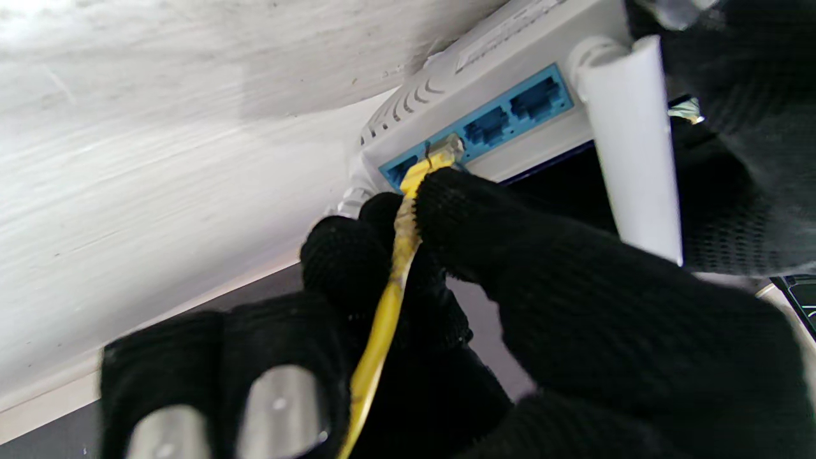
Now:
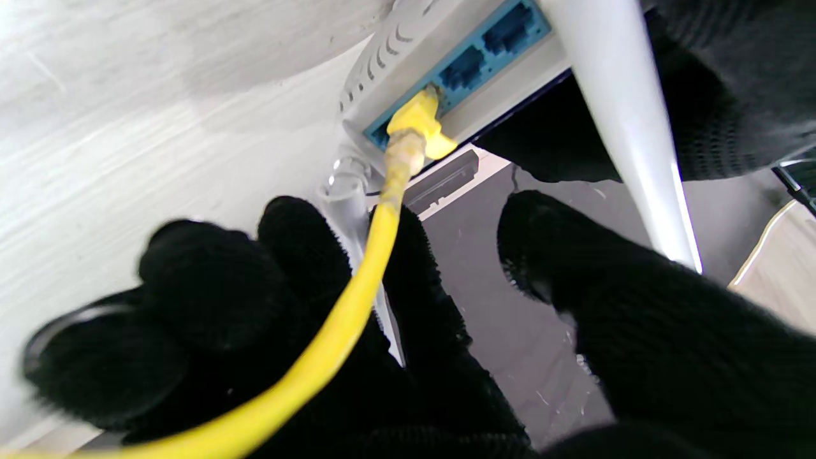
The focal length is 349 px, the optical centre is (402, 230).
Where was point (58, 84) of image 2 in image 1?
[69, 96]
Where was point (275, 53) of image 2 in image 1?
[296, 89]
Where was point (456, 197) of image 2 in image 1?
hidden
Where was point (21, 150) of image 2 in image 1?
[17, 153]
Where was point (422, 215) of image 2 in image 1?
hidden
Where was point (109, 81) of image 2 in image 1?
[122, 98]
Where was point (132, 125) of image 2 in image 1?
[137, 139]
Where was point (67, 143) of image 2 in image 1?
[66, 150]
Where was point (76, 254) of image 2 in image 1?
[54, 251]
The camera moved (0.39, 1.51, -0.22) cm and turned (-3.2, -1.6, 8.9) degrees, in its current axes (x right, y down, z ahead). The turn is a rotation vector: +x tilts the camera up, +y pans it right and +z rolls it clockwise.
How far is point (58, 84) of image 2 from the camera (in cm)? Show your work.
Match in image 1: (69, 96)
Lens distortion: small
With the camera's turn undone = (69, 96) rotated by (3.2, 1.6, -8.9) degrees = (63, 130)
Shift in y = 130 − 84 = 46 px
Pixels from centre = 130 − 230 = -100 px
Depth = (focal length × move down − pixels from centre × move ahead) / shift = (349 × 1.51 − (-100) × (-0.22)) / 46 = (526.99 − 22) / 46 = 504.99 / 46 = 11.0 cm
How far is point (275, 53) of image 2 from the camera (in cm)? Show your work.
Match in image 1: (296, 89)
Lens distortion: small
With the camera's turn undone = (296, 89) rotated by (3.2, 1.6, -8.9) degrees = (282, 85)
Shift in y = 85 − 53 = 32 px
Pixels from centre = 85 − 230 = -145 px
Depth = (focal length × move down − pixels from centre × move ahead) / shift = (349 × 1.51 − (-145) × (-0.22)) / 32 = (526.99 − 31.9) / 32 = 495.09 / 32 = 15.5 cm
